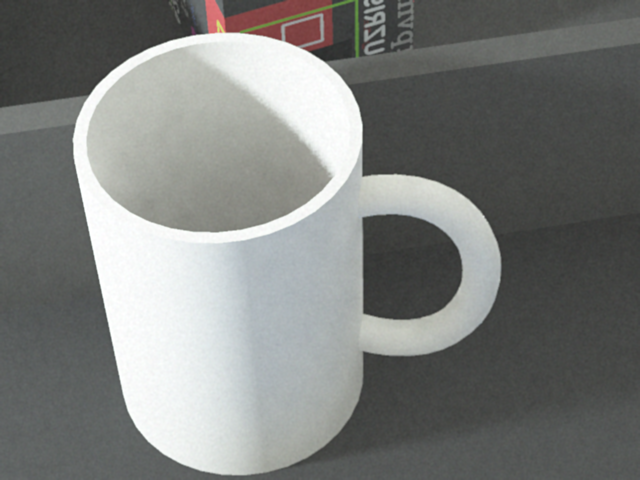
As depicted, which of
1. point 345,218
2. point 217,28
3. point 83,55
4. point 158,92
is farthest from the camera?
point 83,55

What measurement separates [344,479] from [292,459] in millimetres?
16

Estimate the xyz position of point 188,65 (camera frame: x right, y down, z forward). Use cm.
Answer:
(-3.4, -4.6, 41.7)

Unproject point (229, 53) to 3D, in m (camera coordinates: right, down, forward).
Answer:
(-0.024, -0.049, 0.415)

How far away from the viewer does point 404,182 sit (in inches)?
15.61

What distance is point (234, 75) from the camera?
422 mm

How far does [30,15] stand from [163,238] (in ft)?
0.729

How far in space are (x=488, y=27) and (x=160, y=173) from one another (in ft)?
0.543

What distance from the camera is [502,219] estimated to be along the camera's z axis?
0.496 meters

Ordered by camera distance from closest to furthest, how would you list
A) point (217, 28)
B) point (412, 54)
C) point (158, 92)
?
1. point (158, 92)
2. point (412, 54)
3. point (217, 28)

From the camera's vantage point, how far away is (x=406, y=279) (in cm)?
49.0

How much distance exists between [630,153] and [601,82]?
0.115 feet

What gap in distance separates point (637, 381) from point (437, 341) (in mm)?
67

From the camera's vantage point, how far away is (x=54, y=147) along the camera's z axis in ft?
1.435

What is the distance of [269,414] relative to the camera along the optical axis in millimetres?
426

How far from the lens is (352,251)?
1.332 feet

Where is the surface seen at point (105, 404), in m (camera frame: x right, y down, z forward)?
(-0.062, 0.048, 0.463)

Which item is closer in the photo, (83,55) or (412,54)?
(412,54)

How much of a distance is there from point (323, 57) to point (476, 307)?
0.128m

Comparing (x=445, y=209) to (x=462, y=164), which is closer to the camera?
(x=445, y=209)

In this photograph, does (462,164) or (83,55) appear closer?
(462,164)

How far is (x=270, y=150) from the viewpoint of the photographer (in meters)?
0.441

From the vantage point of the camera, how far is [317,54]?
0.515 meters
